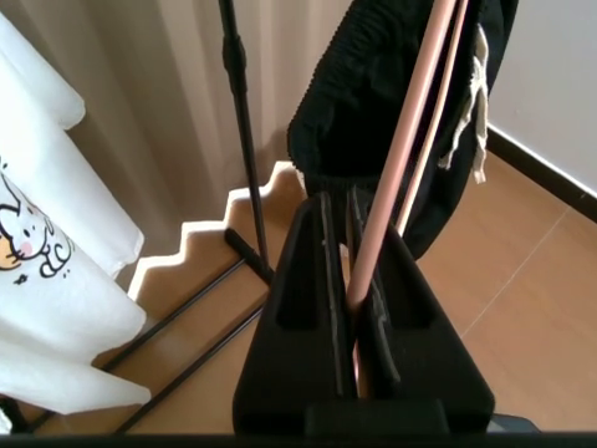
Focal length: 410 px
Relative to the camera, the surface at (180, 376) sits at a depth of 1123 mm.
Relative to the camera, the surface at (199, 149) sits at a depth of 1079 mm.
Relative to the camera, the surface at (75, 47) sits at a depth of 686 mm.
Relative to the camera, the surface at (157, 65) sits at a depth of 824 mm.
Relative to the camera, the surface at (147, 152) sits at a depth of 1025 mm.
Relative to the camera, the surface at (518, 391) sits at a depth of 1114 mm.
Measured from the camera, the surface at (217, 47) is 956 mm away.
